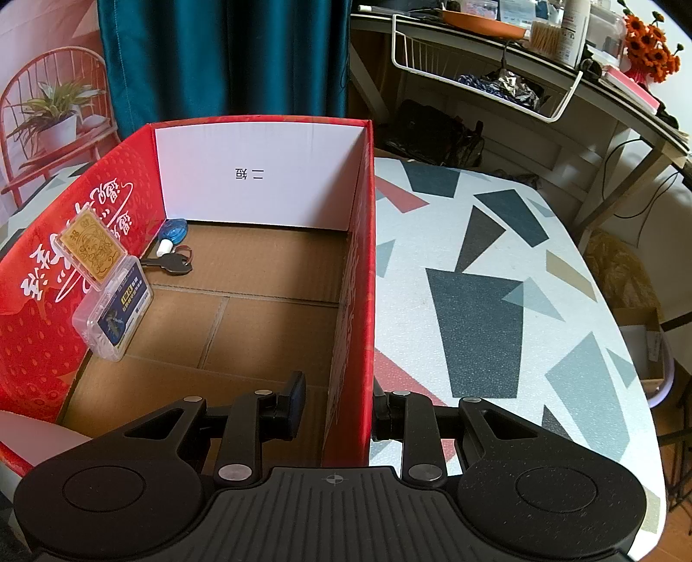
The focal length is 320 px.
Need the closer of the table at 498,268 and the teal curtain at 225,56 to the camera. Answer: the table
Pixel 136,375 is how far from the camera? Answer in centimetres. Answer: about 21.1 centimetres
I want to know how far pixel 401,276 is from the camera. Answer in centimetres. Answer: about 32.1 centimetres
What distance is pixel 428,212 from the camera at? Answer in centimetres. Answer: about 40.7 centimetres
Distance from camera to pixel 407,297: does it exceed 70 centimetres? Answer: no
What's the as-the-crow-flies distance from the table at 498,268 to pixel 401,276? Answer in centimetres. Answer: about 12.5 centimetres
